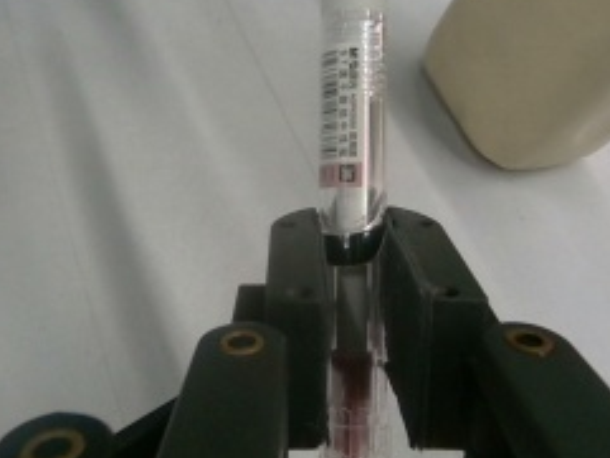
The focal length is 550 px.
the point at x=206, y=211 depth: 7 in
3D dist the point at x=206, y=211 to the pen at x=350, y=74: 4 in
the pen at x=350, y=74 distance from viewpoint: 3 in
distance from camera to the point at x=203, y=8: 9 in
